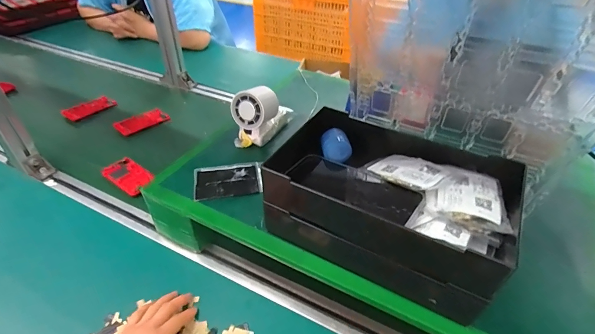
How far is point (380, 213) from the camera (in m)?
0.362
